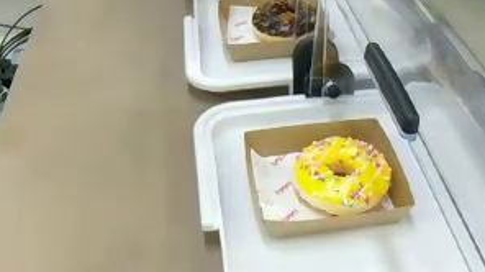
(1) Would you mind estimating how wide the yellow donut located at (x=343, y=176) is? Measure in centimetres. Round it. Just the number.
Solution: 9
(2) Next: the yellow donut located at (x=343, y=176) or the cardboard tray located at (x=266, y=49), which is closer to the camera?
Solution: yellow donut
